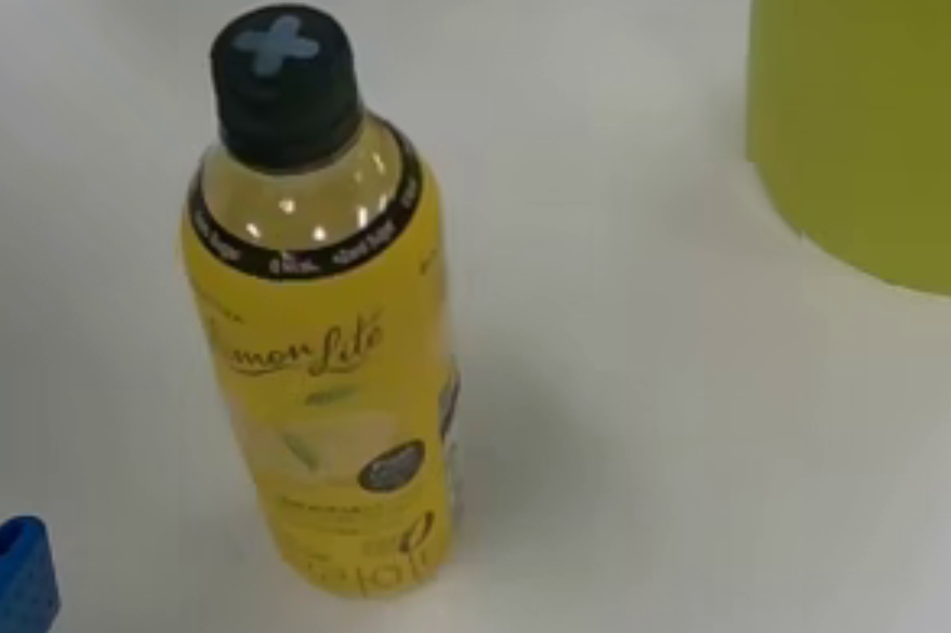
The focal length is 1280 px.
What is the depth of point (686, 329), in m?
0.477
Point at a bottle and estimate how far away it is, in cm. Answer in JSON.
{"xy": [322, 310], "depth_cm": 29.0}
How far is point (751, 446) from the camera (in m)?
0.443
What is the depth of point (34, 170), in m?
0.526
